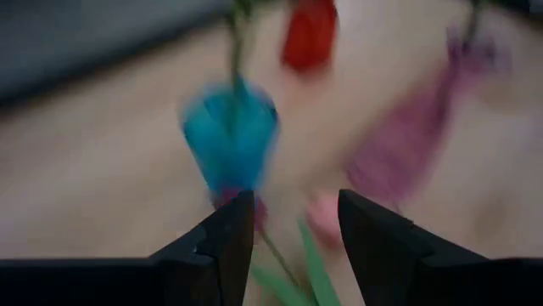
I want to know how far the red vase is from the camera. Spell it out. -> Thirty-two centimetres.
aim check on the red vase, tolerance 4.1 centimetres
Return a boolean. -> False
